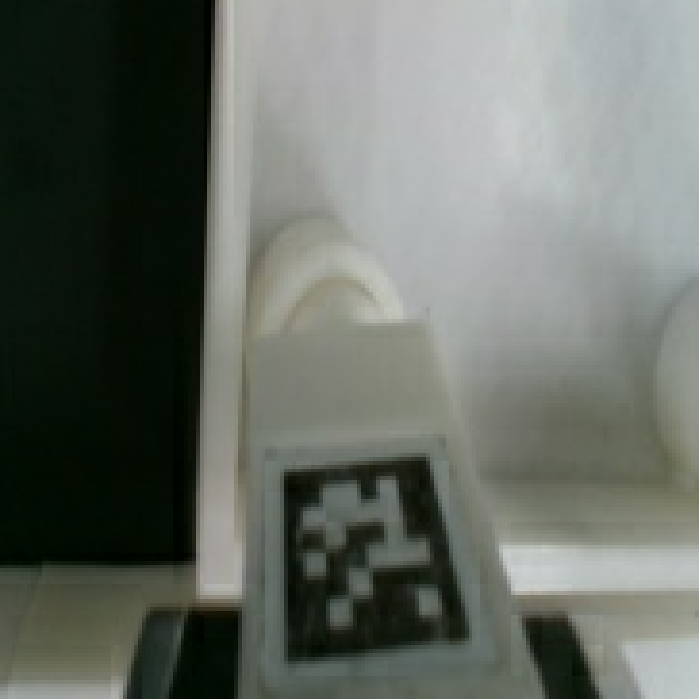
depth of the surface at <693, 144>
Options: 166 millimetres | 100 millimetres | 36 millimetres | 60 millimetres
166 millimetres
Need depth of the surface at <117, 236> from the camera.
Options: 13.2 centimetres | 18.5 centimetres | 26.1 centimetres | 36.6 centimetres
13.2 centimetres
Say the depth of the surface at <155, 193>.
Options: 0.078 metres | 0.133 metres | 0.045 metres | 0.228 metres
0.133 metres
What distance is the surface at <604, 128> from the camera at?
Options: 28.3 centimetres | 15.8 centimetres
15.8 centimetres
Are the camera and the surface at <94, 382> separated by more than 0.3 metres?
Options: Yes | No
No
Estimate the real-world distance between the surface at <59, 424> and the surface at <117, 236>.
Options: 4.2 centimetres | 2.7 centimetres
2.7 centimetres
